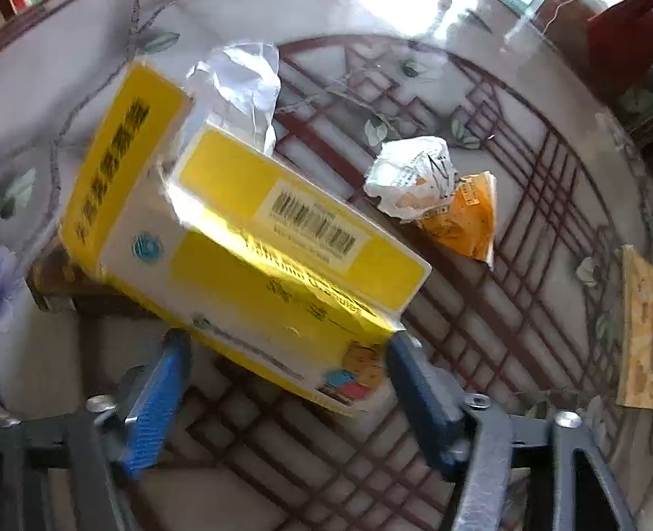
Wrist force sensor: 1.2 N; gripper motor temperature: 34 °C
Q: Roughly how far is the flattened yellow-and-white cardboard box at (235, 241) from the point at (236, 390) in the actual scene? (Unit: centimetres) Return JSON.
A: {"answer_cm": 7.5}
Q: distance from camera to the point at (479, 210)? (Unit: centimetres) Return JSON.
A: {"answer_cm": 16.2}
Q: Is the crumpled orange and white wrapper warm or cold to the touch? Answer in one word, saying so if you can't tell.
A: Unknown
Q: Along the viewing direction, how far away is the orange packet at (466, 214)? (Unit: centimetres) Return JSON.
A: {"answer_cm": 16.3}
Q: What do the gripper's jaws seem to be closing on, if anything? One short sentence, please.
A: The jaws are around a crumpled yellow and white cardboard box.
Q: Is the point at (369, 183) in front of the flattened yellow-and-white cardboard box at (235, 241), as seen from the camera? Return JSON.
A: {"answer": false}
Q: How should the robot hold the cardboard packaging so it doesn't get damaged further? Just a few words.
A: Gently, with a light squeeze
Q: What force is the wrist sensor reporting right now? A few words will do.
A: 1.2 N
